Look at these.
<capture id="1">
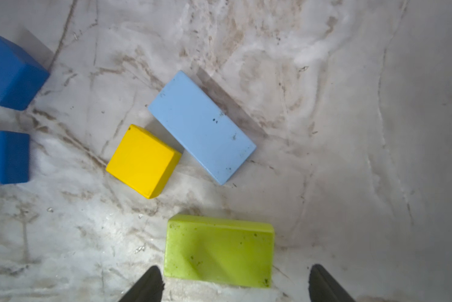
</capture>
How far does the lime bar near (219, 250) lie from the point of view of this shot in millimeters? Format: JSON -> {"result_mm": 114}
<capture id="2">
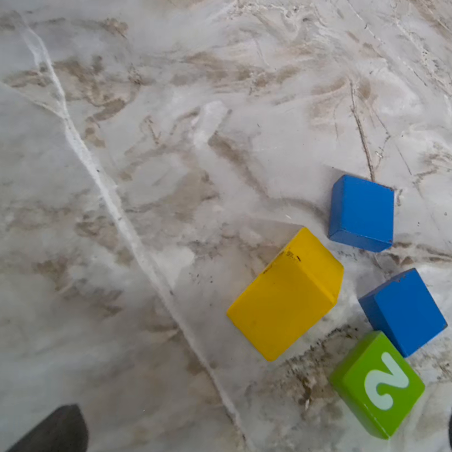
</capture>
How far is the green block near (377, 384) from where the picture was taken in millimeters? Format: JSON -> {"result_mm": 161}
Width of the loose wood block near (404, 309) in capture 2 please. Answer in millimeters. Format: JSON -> {"result_mm": 31}
